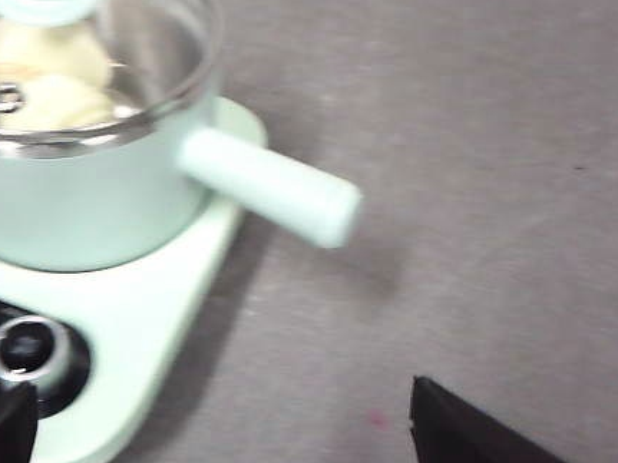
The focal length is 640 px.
<question>Checking: how far is the handle from my camera right now?
(A) 0.28 m (B) 0.17 m</question>
<answer>A</answer>
<question>I need to line up with the handle. How far sideways in m?</question>
<answer>Right 0.02 m.</answer>
